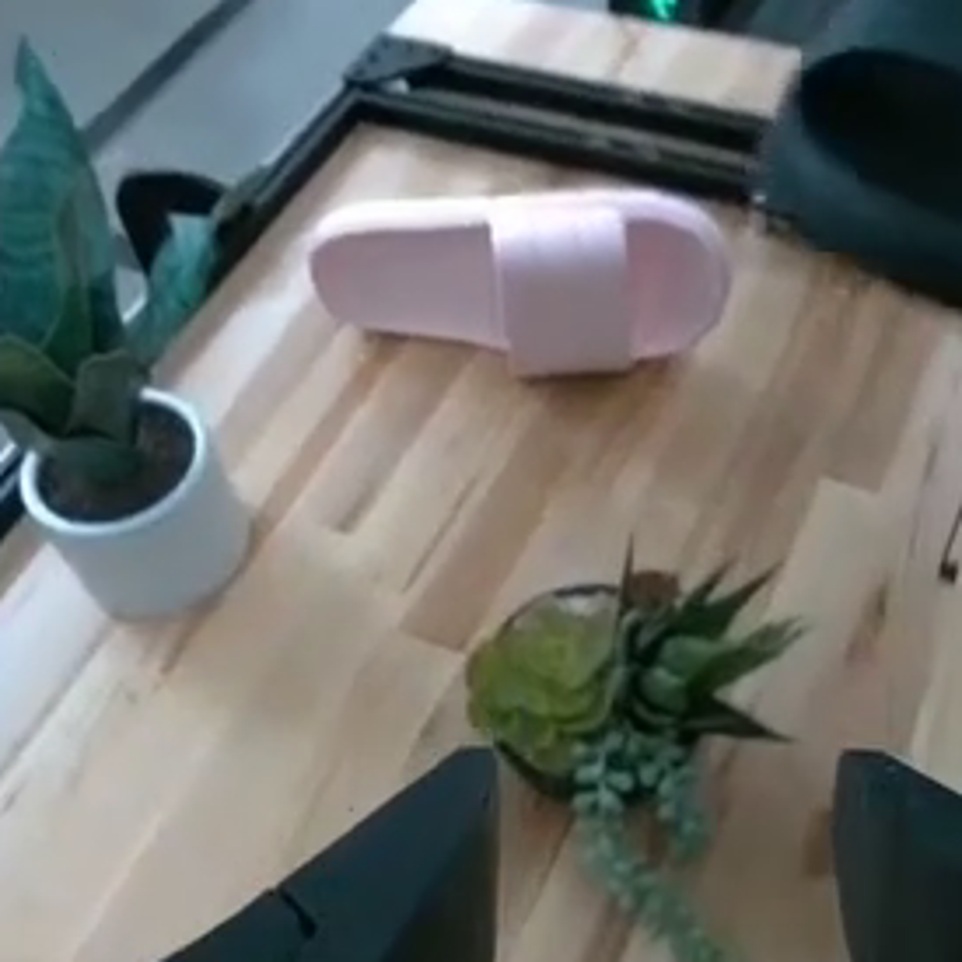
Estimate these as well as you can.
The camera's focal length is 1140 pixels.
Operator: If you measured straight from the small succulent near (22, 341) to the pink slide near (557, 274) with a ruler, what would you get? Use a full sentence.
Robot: The vector from the small succulent near (22, 341) to the pink slide near (557, 274) has a length of 10.9 inches.
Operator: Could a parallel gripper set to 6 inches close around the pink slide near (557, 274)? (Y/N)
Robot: Y.
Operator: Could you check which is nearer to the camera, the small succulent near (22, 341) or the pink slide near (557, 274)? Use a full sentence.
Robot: Of the pink slide near (557, 274) and the small succulent near (22, 341), the one nearer the lens is the small succulent.
